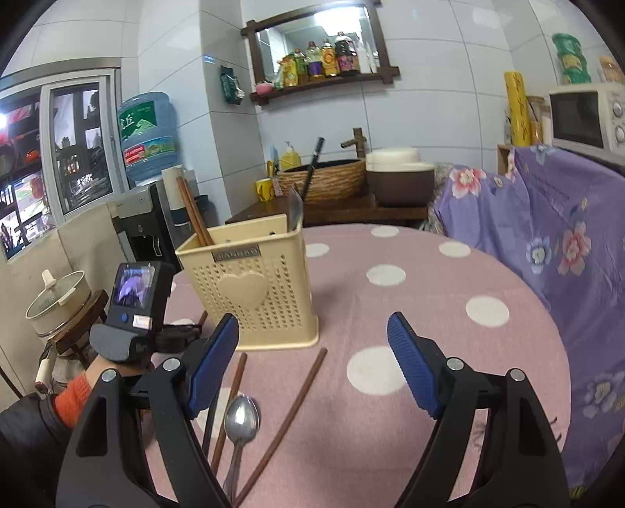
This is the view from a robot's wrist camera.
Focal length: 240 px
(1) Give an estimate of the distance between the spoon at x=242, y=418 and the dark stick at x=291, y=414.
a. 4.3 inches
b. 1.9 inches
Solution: b. 1.9 inches
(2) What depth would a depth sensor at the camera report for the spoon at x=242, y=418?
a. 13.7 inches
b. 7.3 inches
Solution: b. 7.3 inches
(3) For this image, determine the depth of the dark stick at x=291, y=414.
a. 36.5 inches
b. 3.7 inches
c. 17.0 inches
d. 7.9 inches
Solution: d. 7.9 inches
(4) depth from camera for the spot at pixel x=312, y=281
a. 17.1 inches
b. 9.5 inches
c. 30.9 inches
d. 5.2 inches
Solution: a. 17.1 inches
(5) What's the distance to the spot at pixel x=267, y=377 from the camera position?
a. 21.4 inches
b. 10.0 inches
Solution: b. 10.0 inches
